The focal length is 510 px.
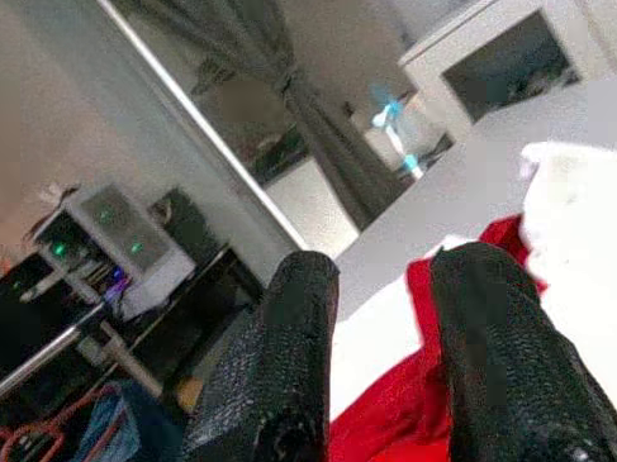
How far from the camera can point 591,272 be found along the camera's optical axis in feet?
1.078

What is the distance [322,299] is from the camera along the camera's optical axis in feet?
0.275

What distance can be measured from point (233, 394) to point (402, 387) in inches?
13.68

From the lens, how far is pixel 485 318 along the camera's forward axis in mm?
73

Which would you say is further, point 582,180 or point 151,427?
point 151,427

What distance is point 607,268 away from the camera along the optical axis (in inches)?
12.71

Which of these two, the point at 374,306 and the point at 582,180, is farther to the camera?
the point at 374,306

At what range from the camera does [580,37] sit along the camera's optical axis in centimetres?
99.7

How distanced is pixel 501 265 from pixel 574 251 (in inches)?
12.21

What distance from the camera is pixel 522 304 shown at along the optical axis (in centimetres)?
7.4

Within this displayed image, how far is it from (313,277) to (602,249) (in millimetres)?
321

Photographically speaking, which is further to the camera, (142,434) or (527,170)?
(142,434)

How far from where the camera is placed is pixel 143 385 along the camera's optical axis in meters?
0.853

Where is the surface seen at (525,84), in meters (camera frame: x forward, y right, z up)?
(1.158, 0.506, 0.344)

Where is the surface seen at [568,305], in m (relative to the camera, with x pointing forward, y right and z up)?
(0.316, 0.165, -0.047)

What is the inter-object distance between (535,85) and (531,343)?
4.065 ft

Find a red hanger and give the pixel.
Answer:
[10, 452]

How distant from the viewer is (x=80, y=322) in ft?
2.554
